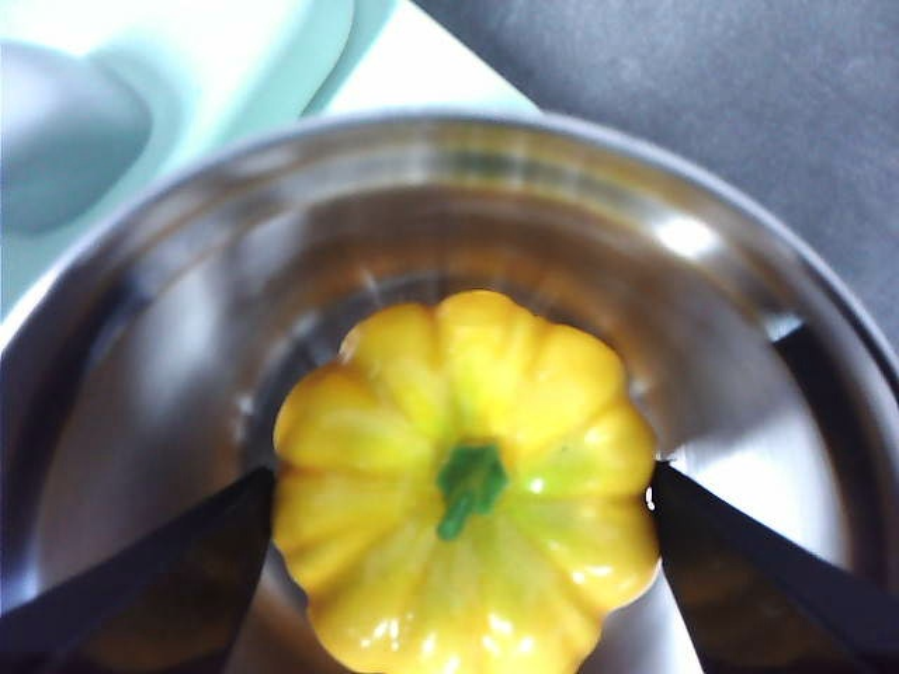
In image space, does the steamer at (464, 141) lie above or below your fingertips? above
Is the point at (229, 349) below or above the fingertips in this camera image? above
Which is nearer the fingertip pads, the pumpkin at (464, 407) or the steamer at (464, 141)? the pumpkin
